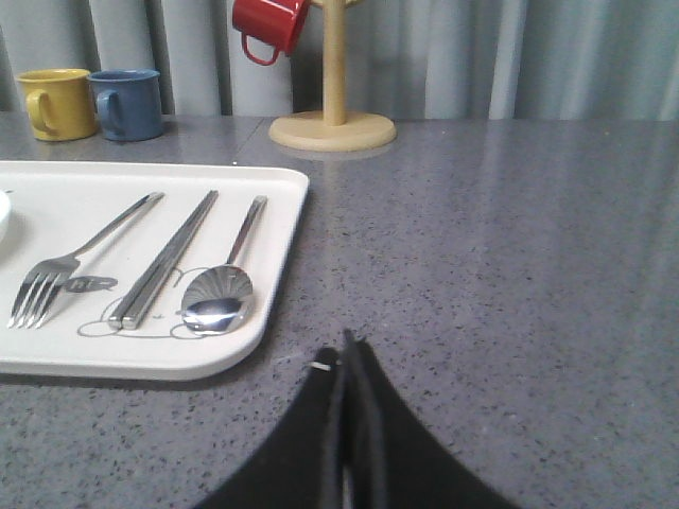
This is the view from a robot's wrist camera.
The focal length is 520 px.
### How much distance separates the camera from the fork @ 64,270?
About 29.8 centimeters.

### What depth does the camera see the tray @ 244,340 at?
23.9 centimeters, roughly.

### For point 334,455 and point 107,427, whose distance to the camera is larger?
I think point 107,427.

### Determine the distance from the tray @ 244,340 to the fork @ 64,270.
Best guess: 13.0 centimeters.

